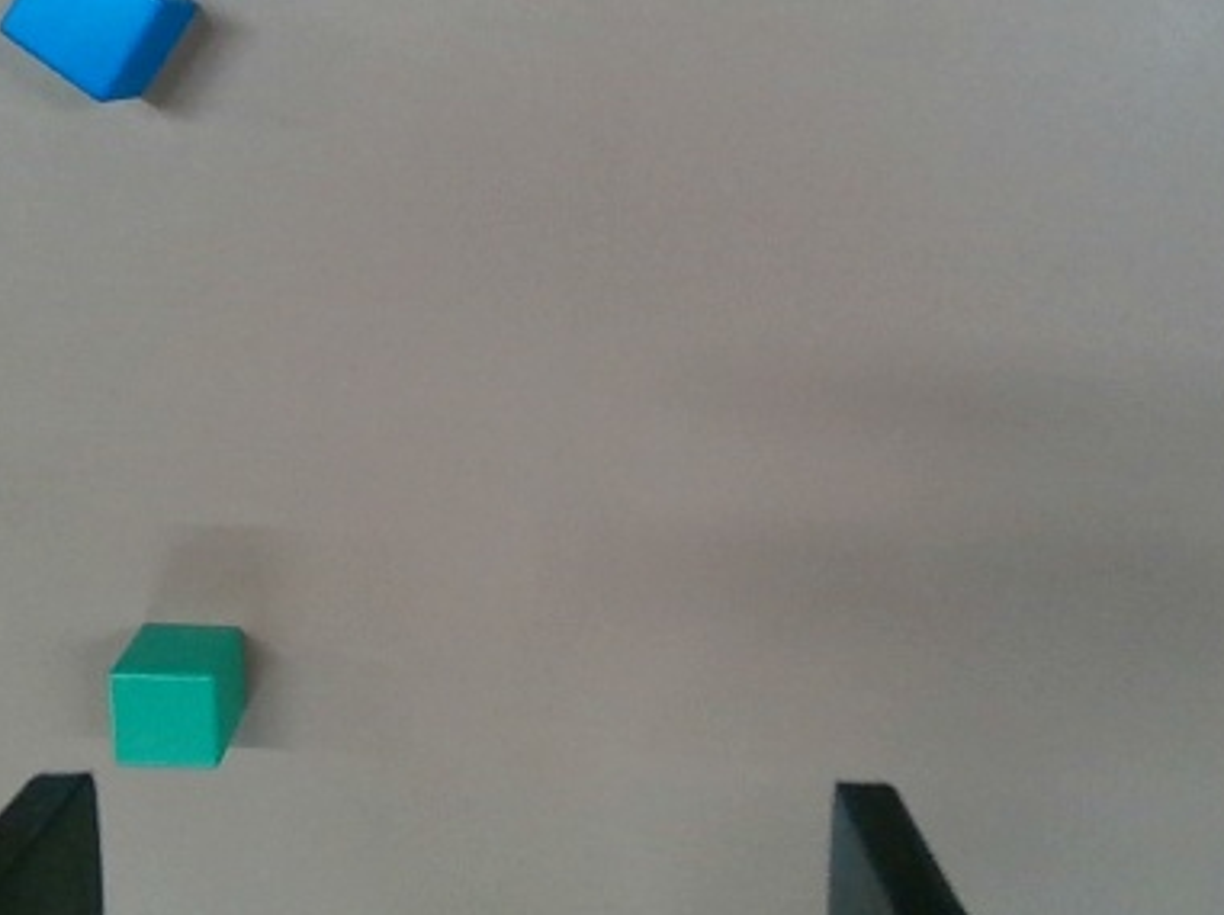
Could you estimate how far the small bright blue cube at column 97, row 17 is from the camera?

The small bright blue cube at column 97, row 17 sits about 48.8 cm away.

The small bright blue cube at column 97, row 17 and the green cube at column 178, row 679: distance?

My estimate is 29.4 cm.

Before I pick it up, is the green cube at column 178, row 679 wider than 3 cm? Write 1 for yes and 0 for no.

1

How far into the scene is the green cube at column 178, row 679, counting from the camera?

About 57.1 cm from the camera.

